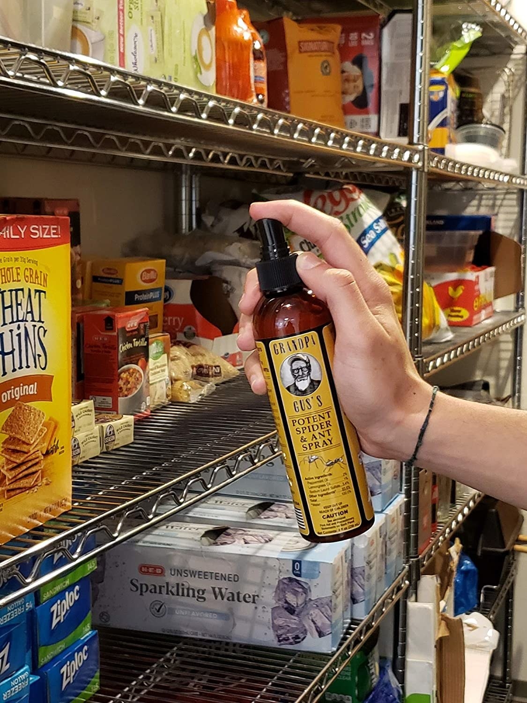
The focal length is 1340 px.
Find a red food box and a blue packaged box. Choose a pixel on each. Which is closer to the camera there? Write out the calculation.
Red food box: at (360, 71), depth ~ 236.9 cm
Blue packaged box: at (61, 621), depth ~ 156.1 cm
Compare the depths: 156.1 < 236.9
Closer: blue packaged box
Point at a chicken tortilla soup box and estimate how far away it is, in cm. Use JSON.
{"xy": [116, 361], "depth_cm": 171.8}
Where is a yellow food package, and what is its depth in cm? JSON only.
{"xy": [304, 69], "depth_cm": 219.0}
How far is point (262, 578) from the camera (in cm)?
186.3
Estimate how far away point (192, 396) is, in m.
1.938
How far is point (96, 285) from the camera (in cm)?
187.2
